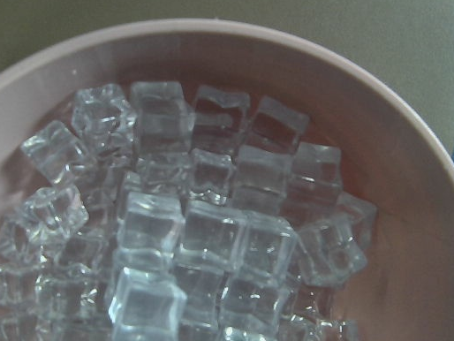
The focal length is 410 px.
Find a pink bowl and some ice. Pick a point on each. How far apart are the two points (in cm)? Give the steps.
Pink bowl: pixel (419, 300), depth ≈ 16.5 cm
Ice: pixel (56, 151), depth ≈ 16.1 cm
Gap across the image ≈ 15.7 cm
Depth gap = 16.5 − 16.1 = 0.4 cm
Distance = √(gap across the image² + depth gap²) = √(15.7² + 0.4²) = 15.7 cm
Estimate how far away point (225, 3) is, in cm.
20.9
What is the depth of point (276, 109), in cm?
17.3
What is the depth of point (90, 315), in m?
0.176
